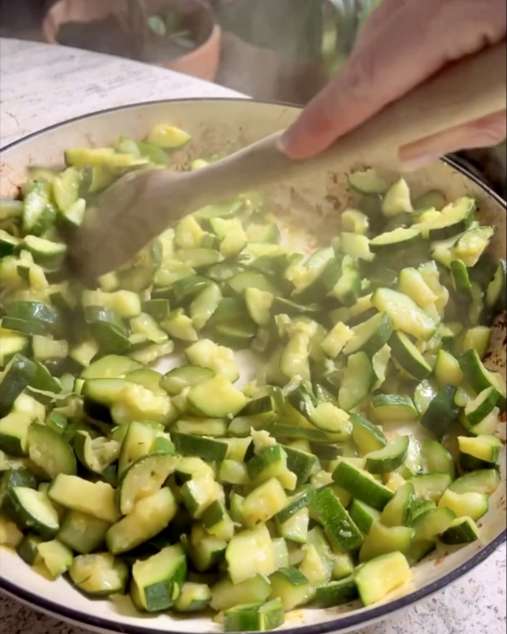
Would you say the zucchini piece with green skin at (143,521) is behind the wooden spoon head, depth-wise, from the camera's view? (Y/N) N
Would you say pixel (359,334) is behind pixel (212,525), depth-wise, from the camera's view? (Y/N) Y
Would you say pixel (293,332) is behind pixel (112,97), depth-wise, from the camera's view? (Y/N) N
